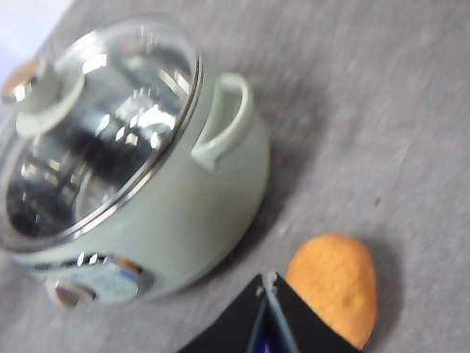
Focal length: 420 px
### If you had to point to where the lid knob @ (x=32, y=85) isn't, would you point left or right of centre?
right

### From the wrist camera's view, if the gripper slides right, is it moving toward or away from the lid knob?
away from

